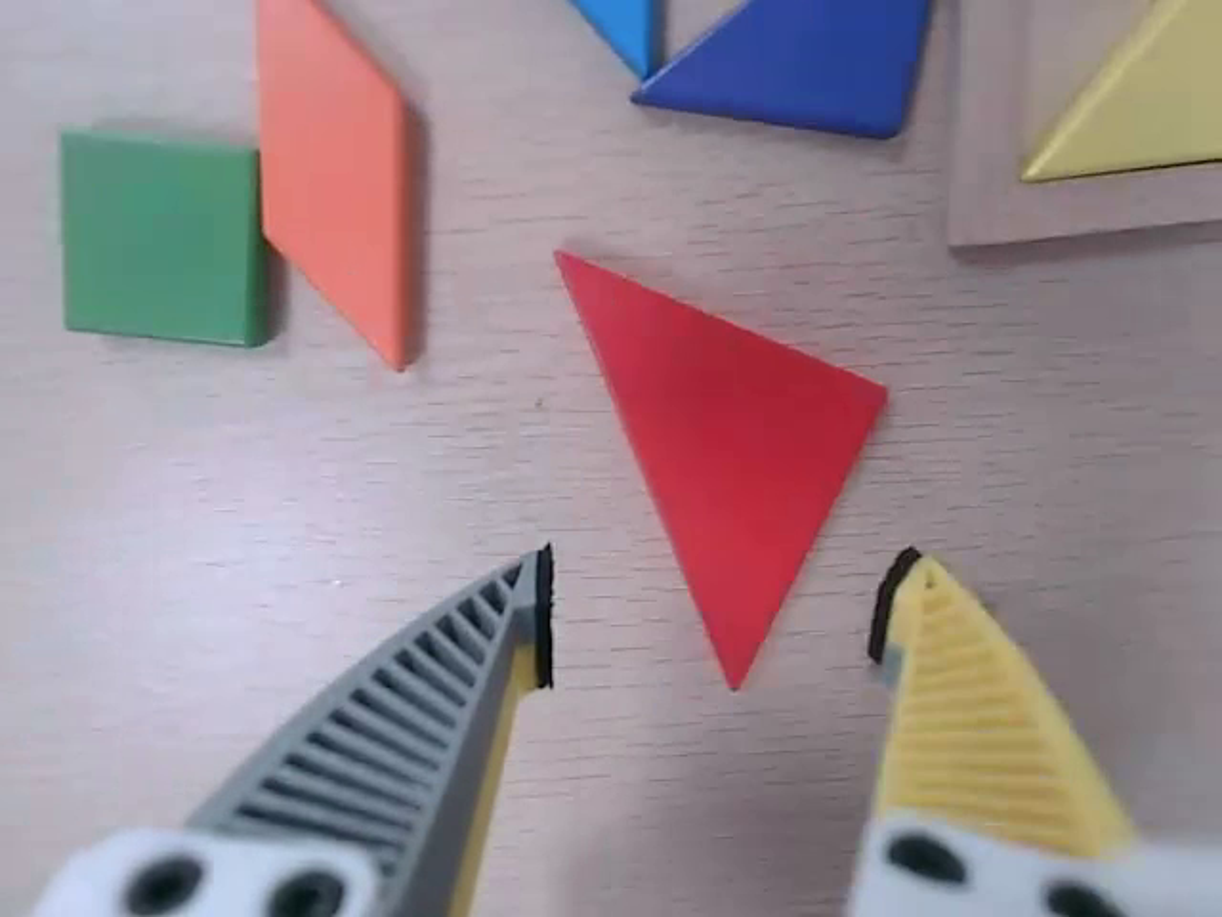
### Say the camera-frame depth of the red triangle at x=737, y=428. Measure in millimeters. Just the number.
168

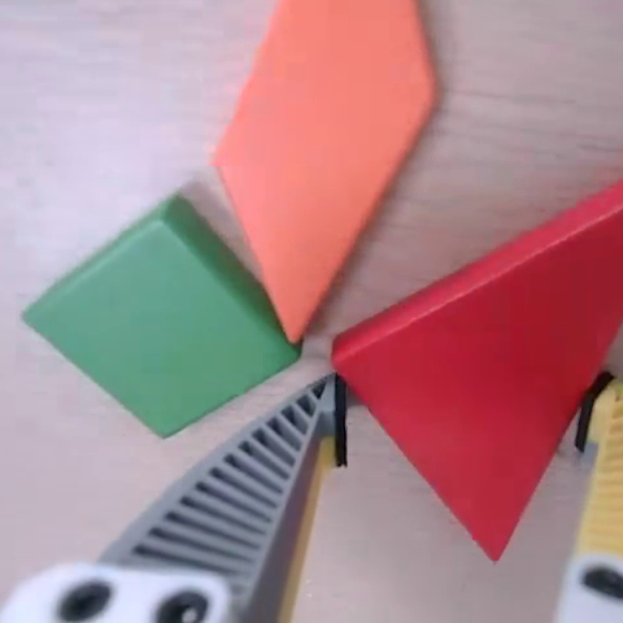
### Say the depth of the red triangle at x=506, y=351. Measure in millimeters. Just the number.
110

